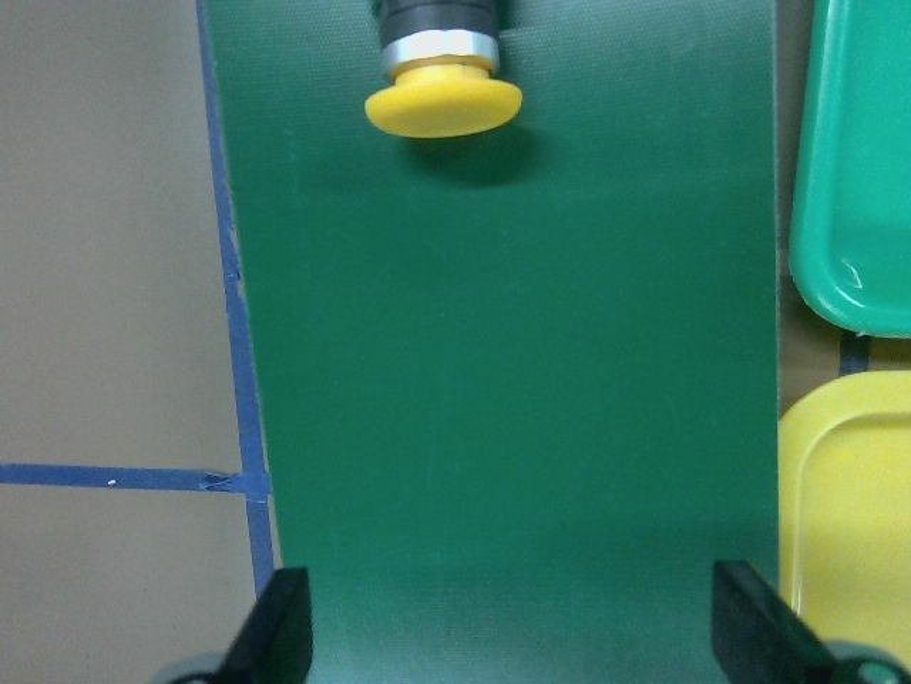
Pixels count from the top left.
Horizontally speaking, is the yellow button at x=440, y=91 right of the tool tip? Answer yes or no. No
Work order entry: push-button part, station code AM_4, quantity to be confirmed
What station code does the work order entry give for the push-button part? The station code is AM_4.
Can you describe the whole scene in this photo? A flat, dark green surface fills the middle, and a part with a round yellow cap, a silver ring and a black body sits near the top. To the right are parts of a green tray and a yellow tray, and to the left is a plain greyish surface marked with blue tape. Dark gripper fingers show at the bottom corners.
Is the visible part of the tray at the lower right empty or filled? The visible part of that tray is empty.
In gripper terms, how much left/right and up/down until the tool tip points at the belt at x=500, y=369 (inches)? left: 0, up: 2
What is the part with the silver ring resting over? A flat, dark green surface
